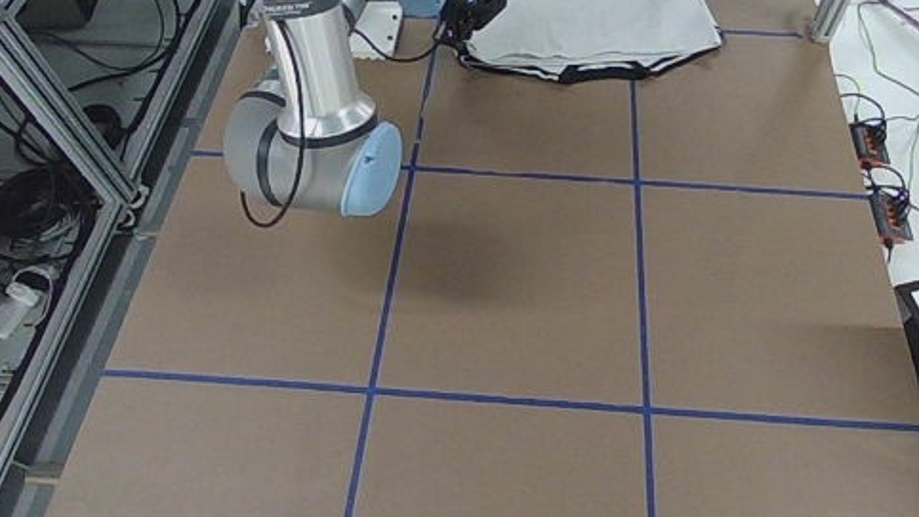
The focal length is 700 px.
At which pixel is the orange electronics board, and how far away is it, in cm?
(870, 145), 138.1 cm
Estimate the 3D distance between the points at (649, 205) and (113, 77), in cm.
199.4
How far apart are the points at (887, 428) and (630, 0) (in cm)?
94.6
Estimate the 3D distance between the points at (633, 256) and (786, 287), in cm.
24.3
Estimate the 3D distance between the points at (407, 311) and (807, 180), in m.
0.732
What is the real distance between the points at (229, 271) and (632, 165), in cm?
70.6
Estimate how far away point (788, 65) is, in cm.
140.3
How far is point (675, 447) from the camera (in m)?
0.979
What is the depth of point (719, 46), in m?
1.420
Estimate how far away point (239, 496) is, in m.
0.938
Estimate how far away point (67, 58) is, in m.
2.430
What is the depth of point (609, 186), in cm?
123.7
